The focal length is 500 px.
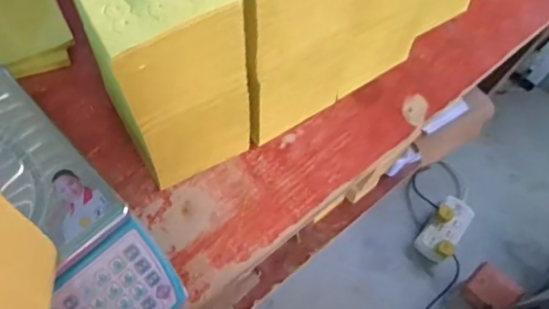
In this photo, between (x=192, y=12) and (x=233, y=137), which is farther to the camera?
(x=233, y=137)

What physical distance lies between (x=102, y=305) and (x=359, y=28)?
39.1cm

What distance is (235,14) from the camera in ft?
1.378

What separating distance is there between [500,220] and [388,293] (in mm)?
548

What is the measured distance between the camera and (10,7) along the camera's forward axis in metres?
0.614

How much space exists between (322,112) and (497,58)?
24.4 cm

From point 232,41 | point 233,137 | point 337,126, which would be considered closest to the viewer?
point 232,41

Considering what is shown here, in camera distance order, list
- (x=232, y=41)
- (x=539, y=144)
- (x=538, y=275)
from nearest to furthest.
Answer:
(x=232, y=41) < (x=538, y=275) < (x=539, y=144)

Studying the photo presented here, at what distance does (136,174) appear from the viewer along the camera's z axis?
0.568 m

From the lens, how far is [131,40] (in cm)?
38.7

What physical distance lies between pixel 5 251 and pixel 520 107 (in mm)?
1747

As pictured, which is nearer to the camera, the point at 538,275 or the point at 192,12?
the point at 192,12

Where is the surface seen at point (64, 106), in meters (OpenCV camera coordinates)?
(-0.257, -0.059, 0.588)

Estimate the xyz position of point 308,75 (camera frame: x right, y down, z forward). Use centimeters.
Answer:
(3.5, -8.5, 56.7)

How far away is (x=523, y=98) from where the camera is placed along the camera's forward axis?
5.756 ft

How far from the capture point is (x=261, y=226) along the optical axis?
562mm

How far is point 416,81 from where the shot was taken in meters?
0.671

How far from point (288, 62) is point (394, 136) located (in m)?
0.181

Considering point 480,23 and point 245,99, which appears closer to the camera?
point 245,99

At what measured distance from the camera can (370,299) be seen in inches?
55.36

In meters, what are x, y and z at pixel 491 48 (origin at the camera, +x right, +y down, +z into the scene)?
(0.274, -0.134, 0.693)

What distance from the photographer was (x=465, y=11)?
711mm

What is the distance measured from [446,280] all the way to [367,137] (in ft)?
3.229
